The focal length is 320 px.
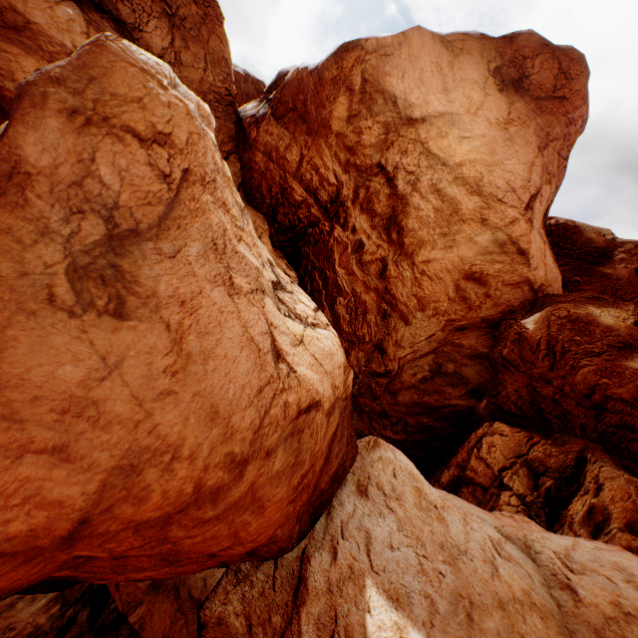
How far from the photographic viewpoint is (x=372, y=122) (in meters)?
15.2

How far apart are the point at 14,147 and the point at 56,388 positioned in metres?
2.73

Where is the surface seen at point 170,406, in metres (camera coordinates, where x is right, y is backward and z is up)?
(-1.93, -4.16, -1.14)

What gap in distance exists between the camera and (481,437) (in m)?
13.1

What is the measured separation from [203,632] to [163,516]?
5.29 meters

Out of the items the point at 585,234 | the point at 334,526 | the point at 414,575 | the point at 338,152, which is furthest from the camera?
the point at 585,234

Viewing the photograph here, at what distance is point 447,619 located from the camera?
18.0 feet

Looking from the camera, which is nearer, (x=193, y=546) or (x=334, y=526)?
(x=193, y=546)

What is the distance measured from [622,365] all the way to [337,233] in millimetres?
13783

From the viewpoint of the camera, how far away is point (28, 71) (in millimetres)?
10336

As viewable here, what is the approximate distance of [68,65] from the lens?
427cm

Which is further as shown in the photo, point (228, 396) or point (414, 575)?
point (414, 575)

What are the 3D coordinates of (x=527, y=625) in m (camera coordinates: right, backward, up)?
(3.45, -5.27, -5.06)

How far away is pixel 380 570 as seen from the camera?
636 centimetres

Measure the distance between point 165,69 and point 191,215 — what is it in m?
2.45

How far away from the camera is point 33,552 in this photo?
3.57m

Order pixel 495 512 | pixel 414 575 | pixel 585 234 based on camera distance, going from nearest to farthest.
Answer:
pixel 414 575
pixel 495 512
pixel 585 234

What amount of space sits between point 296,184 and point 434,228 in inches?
343

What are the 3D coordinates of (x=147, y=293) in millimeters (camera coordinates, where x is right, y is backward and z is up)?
(-2304, -4273, 341)

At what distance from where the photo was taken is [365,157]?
15.9 metres

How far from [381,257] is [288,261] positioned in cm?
795

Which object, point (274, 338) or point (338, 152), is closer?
point (274, 338)

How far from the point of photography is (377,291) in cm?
1677
